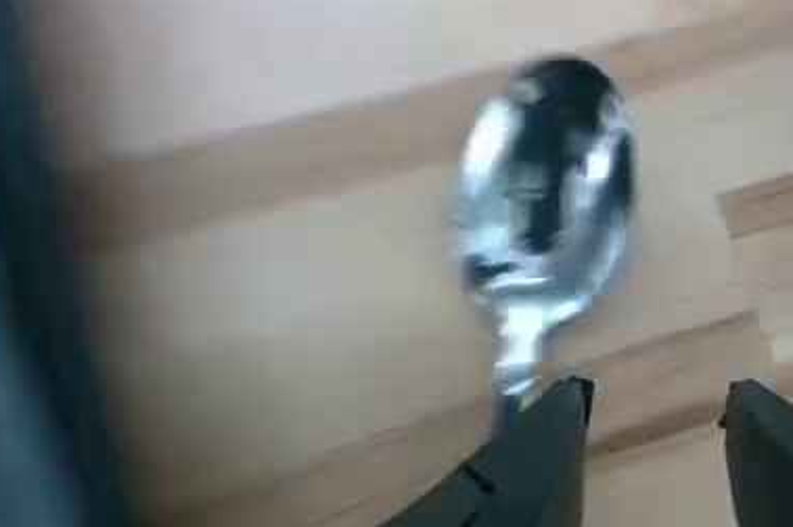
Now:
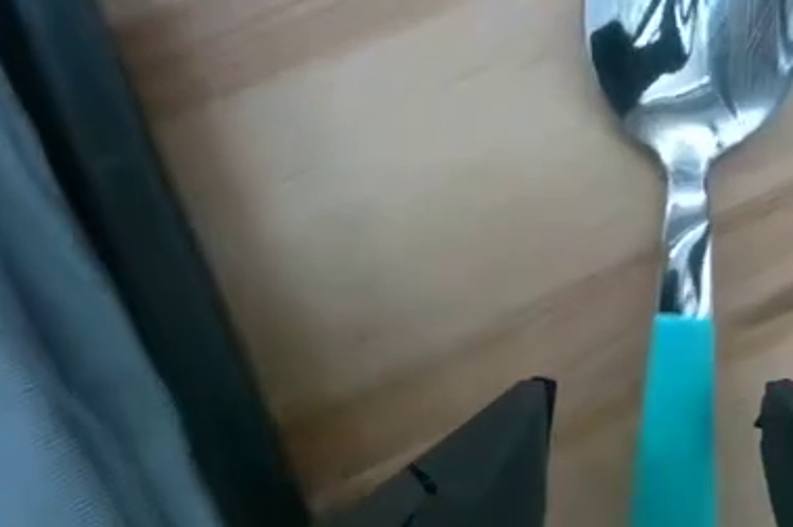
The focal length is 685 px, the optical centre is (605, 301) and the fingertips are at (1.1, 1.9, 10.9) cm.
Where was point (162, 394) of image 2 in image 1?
[67, 490]
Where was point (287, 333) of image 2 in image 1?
[172, 441]
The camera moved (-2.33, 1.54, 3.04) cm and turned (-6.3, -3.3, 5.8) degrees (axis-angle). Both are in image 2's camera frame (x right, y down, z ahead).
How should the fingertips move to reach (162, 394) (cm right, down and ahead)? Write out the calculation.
Match in image 1: (67, 490)
Lens distortion: small
With the camera's turn undone = (67, 490) rotated by (6.3, 3.3, -5.8) degrees = (158, 453)
Parallax in y = 453 - 394 = 59 px
Pixels from centre = 453 - 301 = 152 px
Depth = (focal length × move down - pixels from centre × move ahead) / parallax = (685 × 1.54 - 152 × 3.04) / 59 = (1054.9 - 462.08) / 59 = 592.82 / 59 = 10.0 cm
Right of the camera = (x - centre x) × depth / focal length = (162 - 605) × 10.0 / 685 = -6.5 cm
Down from the camera = (y - centre y) × depth / focal length = (394 - 301) × 10.0 / 685 = 1.4 cm
Offset = (right, down, depth) - fingertips = (-6.5, 1.4, 10.0) - (1.1, 1.9, 10.9) = (-7.6, -0.5, -0.9) cm
Between the fingers? no
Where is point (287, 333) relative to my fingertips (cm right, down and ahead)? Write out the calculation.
Match in image 1: (172, 441)
Lens distortion: small
With the camera's turn undone = (172, 441) rotated by (6.3, 3.3, -5.8) degrees = (244, 399)
Parallax in y = 399 - 333 = 66 px
Pixels from centre = 399 - 301 = 98 px
Depth = (focal length × move down - pixels from centre × move ahead) / parallax = (685 × 1.54 - 98 × 3.04) / 66 = (1054.9 - 297.92) / 66 = 756.98 / 66 = 11.5 cm
Right of the camera = (x - centre x) × depth / focal length = (287 - 605) × 11.5 / 685 = -5.3 cm
Down from the camera = (y - centre y) × depth / focal length = (333 - 301) × 11.5 / 685 = 0.5 cm
Offset = (right, down, depth) - fingertips = (-5.3, 0.5, 11.5) - (1.1, 1.9, 10.9) = (-6.4, -1.4, 0.6) cm
Between the fingers? no
